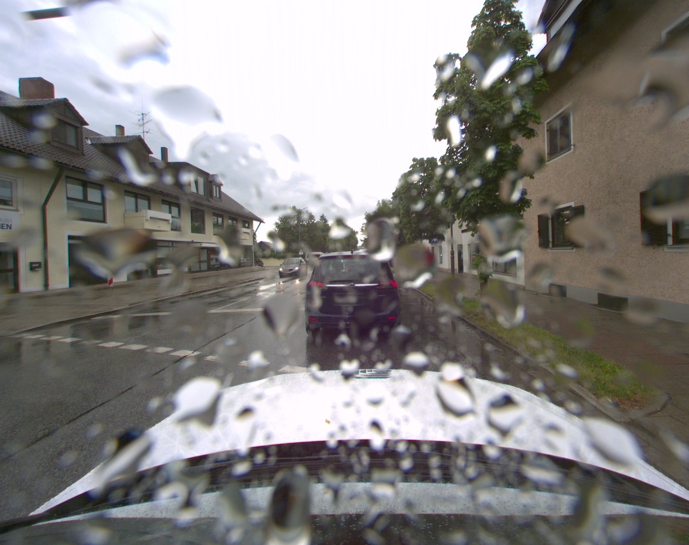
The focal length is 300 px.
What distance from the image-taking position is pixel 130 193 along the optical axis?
19.9m

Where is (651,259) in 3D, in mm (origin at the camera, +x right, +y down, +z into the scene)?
(6482, -272, 6040)

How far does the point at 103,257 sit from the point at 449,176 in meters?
19.3

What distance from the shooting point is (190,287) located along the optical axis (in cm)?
1773

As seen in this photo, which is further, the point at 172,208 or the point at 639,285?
the point at 172,208

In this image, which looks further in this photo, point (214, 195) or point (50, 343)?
point (214, 195)

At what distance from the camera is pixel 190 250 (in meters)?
26.0

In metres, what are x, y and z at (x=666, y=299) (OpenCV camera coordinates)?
(6.47, 0.53, 5.79)

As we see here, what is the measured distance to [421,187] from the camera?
13993 millimetres

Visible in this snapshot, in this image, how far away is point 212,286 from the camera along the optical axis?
58.0 feet

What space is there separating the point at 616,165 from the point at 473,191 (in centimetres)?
403

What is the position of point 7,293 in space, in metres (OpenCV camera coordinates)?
(-13.88, 0.80, 13.54)

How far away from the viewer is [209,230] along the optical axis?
2883cm

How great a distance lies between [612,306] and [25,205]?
21944 mm

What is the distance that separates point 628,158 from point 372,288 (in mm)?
6694

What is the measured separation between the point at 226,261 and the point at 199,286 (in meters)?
14.6

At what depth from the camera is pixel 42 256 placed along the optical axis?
14759 mm

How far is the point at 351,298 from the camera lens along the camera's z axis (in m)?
5.35

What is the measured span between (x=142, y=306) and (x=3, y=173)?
331 inches

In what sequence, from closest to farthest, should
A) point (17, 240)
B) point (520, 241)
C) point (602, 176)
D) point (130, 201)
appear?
point (602, 176) → point (520, 241) → point (17, 240) → point (130, 201)

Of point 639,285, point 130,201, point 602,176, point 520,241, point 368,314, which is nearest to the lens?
point 368,314

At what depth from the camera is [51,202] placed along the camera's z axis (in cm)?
1510

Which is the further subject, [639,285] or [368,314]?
[639,285]
